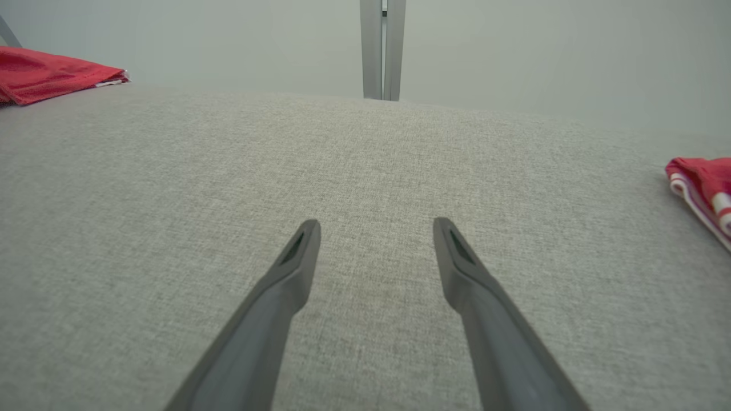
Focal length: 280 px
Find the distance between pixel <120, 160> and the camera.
~19.0 centimeters
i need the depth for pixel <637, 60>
~42.3 centimeters
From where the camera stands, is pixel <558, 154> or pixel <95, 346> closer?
pixel <95, 346>
